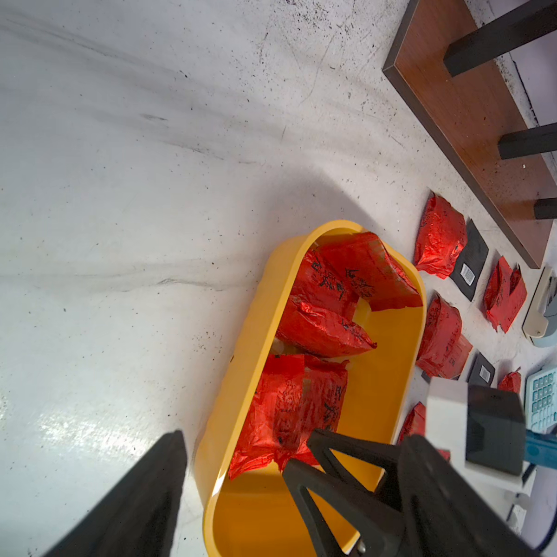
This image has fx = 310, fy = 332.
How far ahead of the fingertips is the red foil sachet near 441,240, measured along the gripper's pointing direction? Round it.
29 centimetres

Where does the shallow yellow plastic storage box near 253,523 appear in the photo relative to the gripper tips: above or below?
Below

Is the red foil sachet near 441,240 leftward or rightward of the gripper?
Right

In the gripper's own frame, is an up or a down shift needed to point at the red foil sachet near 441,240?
Down

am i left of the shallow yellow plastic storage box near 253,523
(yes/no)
No

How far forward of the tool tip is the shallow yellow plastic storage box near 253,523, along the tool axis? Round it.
8 centimetres

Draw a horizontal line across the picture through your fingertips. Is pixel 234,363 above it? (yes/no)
Yes

